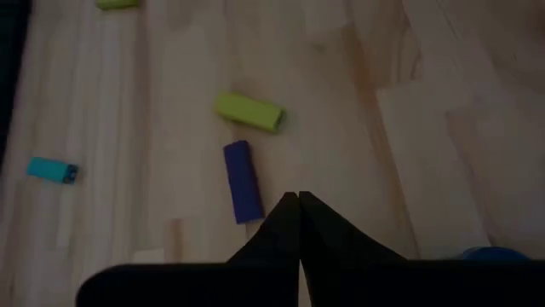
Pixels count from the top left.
the point at x=222, y=35 depth value - 32.4 cm
direct distance the point at x=250, y=70–the point at x=47, y=240 - 32.3 cm
distance camera to the point at x=371, y=241 - 6.5 cm
camera-to-point at x=198, y=209 distance - 27.5 cm
the point at x=250, y=70 depth from viewpoint - 29.7 cm
the point at x=316, y=74 vs the point at x=47, y=240 closest - the point at x=316, y=74
the point at x=371, y=241 / the point at x=354, y=162 distance - 17.8 cm
